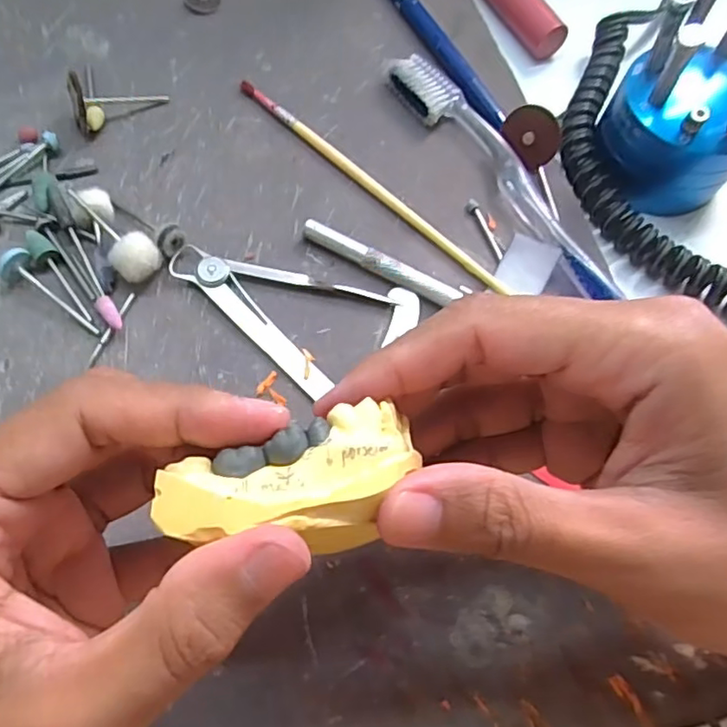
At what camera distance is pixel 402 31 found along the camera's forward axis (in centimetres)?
30.9

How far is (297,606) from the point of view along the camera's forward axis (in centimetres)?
19.2

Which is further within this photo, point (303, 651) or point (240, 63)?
point (240, 63)

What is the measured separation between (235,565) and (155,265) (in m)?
0.150

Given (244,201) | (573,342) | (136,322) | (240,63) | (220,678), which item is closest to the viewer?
(573,342)

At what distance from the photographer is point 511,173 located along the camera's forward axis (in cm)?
26.8

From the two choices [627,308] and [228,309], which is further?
[228,309]

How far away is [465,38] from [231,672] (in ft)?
1.004

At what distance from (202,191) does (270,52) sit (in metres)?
0.090

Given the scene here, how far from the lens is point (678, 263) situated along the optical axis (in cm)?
25.3

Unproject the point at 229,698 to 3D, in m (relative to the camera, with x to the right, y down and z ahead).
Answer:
(-0.042, 0.105, 0.179)

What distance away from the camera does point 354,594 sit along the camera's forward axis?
0.196m

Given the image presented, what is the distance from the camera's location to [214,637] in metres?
0.110

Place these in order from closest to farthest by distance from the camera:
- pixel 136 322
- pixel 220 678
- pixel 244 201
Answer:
pixel 220 678 < pixel 136 322 < pixel 244 201

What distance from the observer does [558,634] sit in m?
0.197

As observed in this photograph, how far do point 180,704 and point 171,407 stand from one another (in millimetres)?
110

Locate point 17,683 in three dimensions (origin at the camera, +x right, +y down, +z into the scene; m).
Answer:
(-0.067, 0.061, 0.106)

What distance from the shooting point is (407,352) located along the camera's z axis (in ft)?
0.479

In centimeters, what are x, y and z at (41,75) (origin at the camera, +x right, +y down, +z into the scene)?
(-15.3, -13.6, 27.8)

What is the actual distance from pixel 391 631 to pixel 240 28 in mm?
287

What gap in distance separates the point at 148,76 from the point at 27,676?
0.268 m

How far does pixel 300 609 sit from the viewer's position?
191 millimetres

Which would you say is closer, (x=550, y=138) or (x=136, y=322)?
(x=136, y=322)
